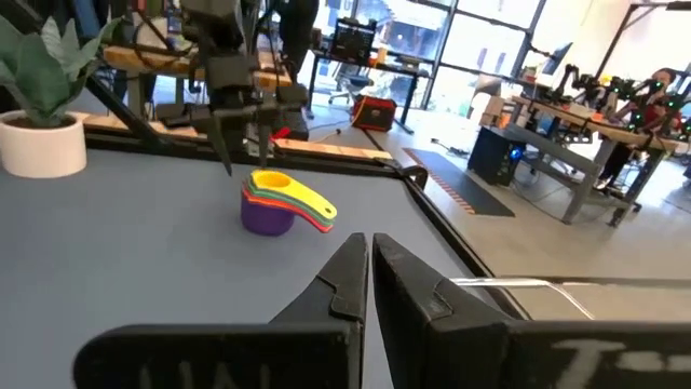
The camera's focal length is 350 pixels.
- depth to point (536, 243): 2529 millimetres
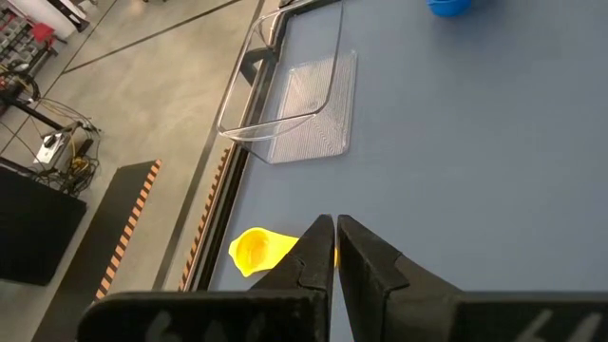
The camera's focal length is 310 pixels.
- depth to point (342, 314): 304 millimetres
